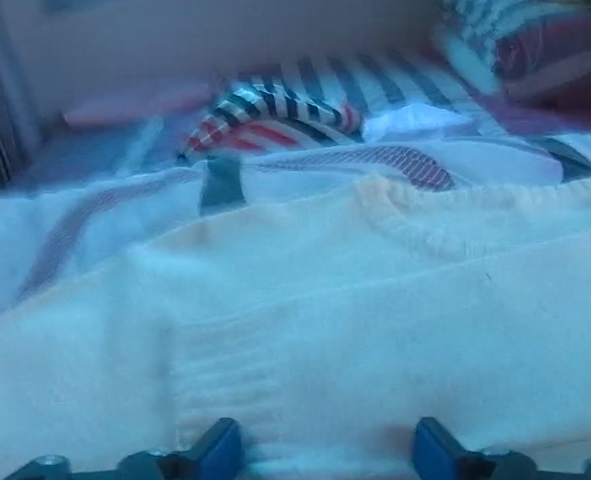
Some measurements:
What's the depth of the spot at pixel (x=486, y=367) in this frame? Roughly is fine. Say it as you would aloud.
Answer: Seventeen centimetres.
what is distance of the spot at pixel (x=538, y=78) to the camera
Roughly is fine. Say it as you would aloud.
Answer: One hundred ten centimetres.
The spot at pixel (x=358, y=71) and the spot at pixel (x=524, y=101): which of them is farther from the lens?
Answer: The spot at pixel (x=358, y=71).
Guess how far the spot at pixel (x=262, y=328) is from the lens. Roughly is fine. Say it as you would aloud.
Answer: Twenty centimetres.
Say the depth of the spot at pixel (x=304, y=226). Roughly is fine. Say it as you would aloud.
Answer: Twenty-six centimetres.
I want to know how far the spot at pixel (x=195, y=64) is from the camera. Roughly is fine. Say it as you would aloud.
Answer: One hundred seventy centimetres.
